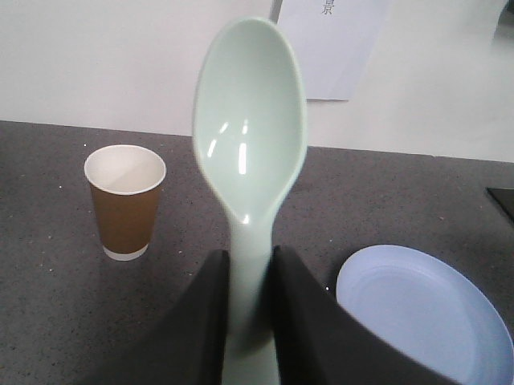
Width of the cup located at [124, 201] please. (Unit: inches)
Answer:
3.0
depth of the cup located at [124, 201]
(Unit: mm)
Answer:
428
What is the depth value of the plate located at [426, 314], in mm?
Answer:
529
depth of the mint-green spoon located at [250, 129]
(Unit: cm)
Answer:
13.2
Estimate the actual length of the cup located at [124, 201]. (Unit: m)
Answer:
0.143
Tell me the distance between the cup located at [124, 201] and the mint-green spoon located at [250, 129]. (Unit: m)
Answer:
0.327
